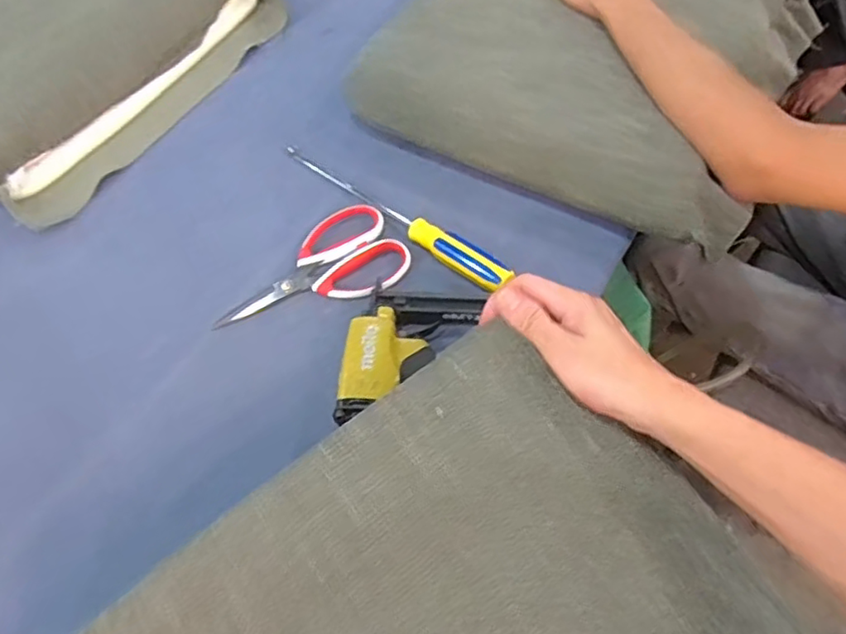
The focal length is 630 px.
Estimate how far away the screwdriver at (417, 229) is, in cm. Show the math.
Opposite edges: (286, 146), (504, 284)
Physical size across the view ~ 25.9 cm
Apparent size = sqrt((504 - 286)**2 + (284 - 146)**2) = 258 px
Depth = focal length * physical size / apparent size = 630 * 25.9 / 258 = 63.2 cm
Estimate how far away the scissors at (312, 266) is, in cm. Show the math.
Opposite edges: (213, 326), (409, 251)
Physical size across the view ~ 20.0 cm
Apparent size = sqrt((409 - 213)**2 + (326 - 251)**2) = 210 px
Depth = focal length * physical size / apparent size = 630 * 20.0 / 210 = 60.0 cm
